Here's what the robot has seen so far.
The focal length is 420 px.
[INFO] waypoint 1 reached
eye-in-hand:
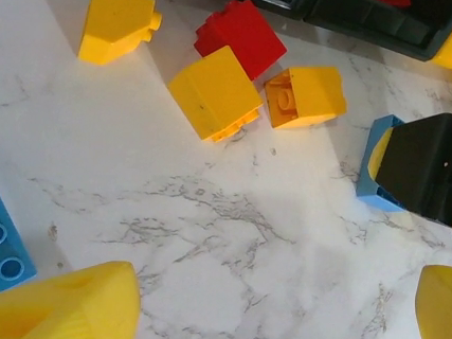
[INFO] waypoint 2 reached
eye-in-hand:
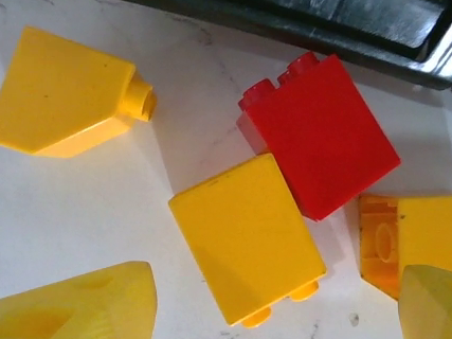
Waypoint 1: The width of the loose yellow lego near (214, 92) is 42 mm.
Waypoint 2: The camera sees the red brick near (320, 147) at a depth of 119 mm.
